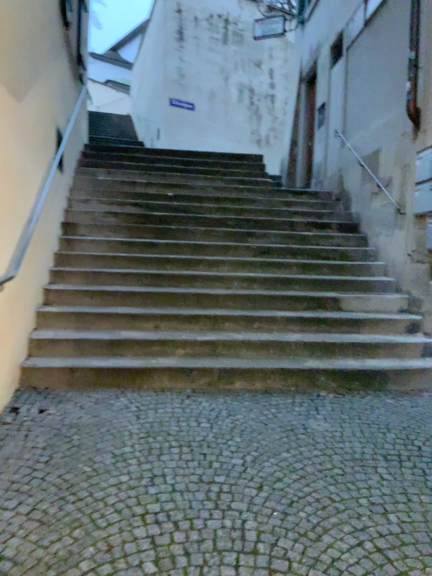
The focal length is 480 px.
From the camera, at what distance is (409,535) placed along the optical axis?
2.00 m

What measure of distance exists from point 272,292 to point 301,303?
1.04 feet

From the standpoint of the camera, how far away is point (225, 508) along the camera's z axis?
6.95 ft

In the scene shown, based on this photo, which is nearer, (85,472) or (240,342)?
(85,472)

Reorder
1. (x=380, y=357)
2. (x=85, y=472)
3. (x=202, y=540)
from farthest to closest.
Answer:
(x=380, y=357) > (x=85, y=472) > (x=202, y=540)

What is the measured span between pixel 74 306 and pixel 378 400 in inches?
104

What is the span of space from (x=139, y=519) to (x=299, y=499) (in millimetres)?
740

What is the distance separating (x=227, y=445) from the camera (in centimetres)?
275

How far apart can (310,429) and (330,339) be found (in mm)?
1319

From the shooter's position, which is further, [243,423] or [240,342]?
[240,342]

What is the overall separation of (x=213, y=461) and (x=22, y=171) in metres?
2.05

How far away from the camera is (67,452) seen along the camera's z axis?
251 cm

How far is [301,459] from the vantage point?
2625 mm

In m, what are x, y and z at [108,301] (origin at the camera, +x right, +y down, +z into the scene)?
(-0.98, 0.18, 4.39)

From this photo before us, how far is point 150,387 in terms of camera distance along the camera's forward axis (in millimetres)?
3645

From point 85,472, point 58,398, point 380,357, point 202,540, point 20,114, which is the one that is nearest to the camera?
point 202,540

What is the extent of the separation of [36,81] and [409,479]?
11.2 feet

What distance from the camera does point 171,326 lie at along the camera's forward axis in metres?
4.18

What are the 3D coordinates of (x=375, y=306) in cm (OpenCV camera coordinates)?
(155, 24, 462)

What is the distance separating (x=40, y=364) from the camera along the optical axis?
3.59 metres

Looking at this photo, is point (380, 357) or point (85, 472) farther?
point (380, 357)

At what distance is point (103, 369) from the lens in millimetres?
3760

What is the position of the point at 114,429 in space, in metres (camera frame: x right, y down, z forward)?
(-0.60, 0.88, 2.85)
